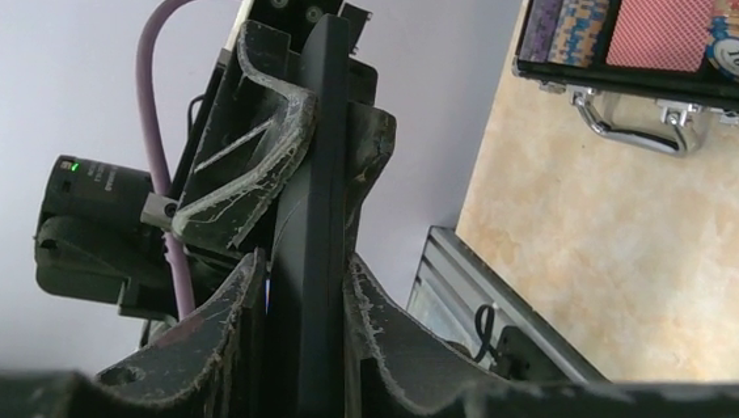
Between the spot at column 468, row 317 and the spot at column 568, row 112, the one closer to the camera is the spot at column 568, row 112.
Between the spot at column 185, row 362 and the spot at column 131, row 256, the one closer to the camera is the spot at column 185, row 362.
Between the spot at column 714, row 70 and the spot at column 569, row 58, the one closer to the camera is the spot at column 714, row 70.
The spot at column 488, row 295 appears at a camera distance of 23.5 inches.
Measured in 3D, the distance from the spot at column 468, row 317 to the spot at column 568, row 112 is 9.6 inches.
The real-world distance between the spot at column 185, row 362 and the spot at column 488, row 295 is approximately 21.4 inches.
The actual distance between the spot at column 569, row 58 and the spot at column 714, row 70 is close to 4.6 inches.
